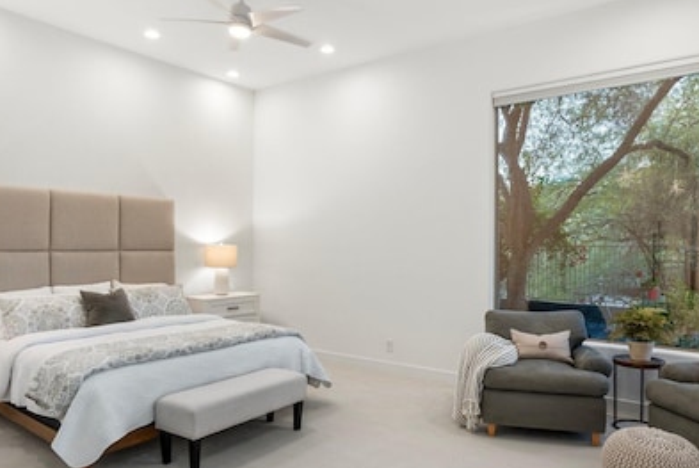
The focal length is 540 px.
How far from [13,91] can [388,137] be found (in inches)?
134

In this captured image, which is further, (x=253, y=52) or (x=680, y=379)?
(x=253, y=52)

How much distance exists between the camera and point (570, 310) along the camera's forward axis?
14.9 feet

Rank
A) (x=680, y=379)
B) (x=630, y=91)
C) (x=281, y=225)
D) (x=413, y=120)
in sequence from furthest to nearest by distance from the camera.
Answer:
1. (x=281, y=225)
2. (x=413, y=120)
3. (x=630, y=91)
4. (x=680, y=379)

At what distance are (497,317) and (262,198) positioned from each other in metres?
3.41

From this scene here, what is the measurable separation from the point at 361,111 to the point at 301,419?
10.8 feet

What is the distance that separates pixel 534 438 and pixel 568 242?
5.77 feet

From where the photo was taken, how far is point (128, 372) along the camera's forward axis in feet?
10.4

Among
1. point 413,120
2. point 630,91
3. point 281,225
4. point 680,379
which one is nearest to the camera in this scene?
point 680,379

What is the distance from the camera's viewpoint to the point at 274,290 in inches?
255

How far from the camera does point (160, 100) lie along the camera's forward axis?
575 cm

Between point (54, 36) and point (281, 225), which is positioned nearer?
point (54, 36)

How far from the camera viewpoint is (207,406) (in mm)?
3055

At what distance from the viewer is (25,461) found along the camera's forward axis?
319cm

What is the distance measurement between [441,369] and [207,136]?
364 centimetres

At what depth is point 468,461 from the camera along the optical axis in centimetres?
324

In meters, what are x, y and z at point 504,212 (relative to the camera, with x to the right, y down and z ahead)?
(1.42, -0.19, 4.96)

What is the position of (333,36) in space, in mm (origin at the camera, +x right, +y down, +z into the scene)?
(-149, -1831, 5056)

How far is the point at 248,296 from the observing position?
603 cm

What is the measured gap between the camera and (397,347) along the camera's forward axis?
5384 mm

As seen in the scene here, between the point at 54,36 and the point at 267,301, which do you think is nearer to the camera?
the point at 54,36

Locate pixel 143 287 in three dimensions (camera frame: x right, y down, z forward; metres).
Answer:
(-1.89, 0.49, 4.92)

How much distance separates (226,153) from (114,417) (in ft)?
13.0
